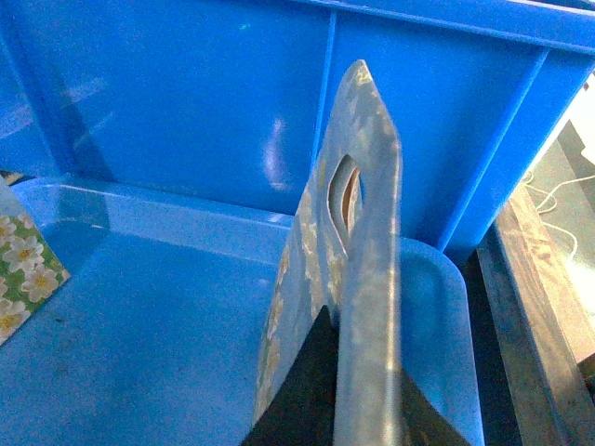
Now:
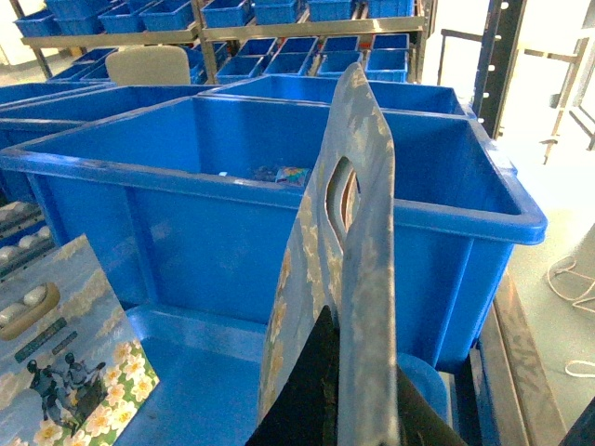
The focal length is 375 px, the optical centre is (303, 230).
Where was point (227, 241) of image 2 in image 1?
[160, 65]
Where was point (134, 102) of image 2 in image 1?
out of view
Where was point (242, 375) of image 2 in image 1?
[190, 267]
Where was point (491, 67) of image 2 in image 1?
out of view
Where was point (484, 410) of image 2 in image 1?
[503, 302]
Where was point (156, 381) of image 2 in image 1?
[65, 276]
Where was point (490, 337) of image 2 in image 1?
[508, 222]
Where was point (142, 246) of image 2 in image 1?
[25, 77]
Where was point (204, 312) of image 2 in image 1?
[135, 187]
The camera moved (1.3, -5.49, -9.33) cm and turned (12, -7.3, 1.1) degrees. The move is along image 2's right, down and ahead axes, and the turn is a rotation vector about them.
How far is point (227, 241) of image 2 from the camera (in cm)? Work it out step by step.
Match in image 1: (160, 65)
Lens distortion: small
With the camera's turn undone = (160, 65) rotated by (-12, 7.3, -1.1) degrees = (218, 158)
Parallax in y = 158 − 241 = -83 px
Pixels from centre = 158 − 230 = -72 px
Depth = (focal length × move down − pixels from centre × move ahead) / parallax = (375 × (-5.49) − (-72) × (-9.33)) / (-83) = (-2058.75 − 671.76) / (-83) = -2730.51 / (-83) = 32.9 cm
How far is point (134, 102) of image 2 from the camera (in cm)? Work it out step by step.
Match in image 1: out of view, so can't triangulate
Depth by eye ≈ 93.9 cm
